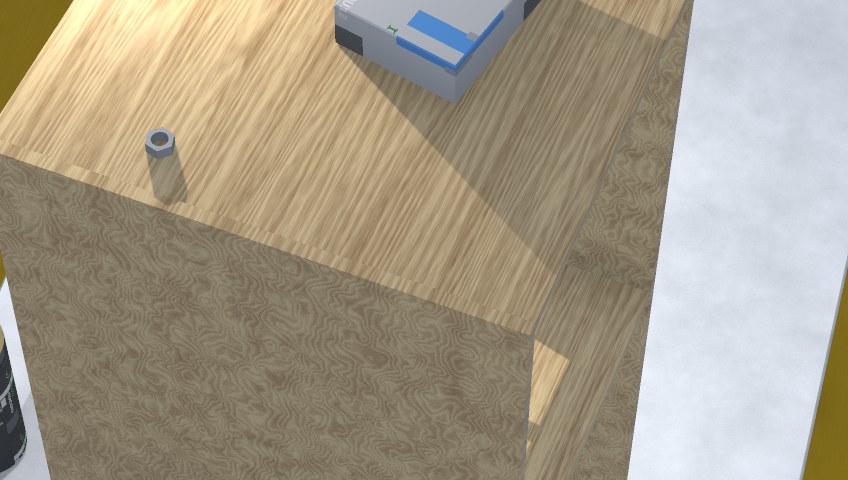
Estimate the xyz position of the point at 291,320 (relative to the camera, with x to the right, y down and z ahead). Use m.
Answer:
(-0.064, 0.039, 1.244)

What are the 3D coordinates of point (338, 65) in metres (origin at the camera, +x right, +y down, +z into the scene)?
(-0.042, -0.085, 1.263)

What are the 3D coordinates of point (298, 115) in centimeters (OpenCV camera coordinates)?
(-6.0, -6.0, 124.5)

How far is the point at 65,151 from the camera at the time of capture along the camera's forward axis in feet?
4.04

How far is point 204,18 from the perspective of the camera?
1.28 metres

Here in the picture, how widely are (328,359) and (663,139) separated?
0.827ft

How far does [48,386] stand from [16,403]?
33.7 cm

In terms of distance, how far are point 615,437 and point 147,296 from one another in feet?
1.53

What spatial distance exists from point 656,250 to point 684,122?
1.561 feet

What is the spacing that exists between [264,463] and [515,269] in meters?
0.24

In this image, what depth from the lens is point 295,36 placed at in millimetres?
1274

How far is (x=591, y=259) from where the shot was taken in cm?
151.3

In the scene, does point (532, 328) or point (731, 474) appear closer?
point (532, 328)

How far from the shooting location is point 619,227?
1478mm

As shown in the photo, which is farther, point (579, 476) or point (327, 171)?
point (579, 476)

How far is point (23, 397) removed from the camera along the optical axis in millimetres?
1799

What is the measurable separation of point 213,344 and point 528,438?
24.0cm

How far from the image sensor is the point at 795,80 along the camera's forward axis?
1969 millimetres

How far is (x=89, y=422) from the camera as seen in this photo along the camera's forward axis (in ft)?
4.63

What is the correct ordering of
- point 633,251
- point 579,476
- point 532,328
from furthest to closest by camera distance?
point 579,476
point 633,251
point 532,328

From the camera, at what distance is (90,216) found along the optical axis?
1.24 meters

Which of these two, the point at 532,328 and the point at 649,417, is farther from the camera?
the point at 649,417

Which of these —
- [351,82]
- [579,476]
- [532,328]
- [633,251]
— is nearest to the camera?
[532,328]
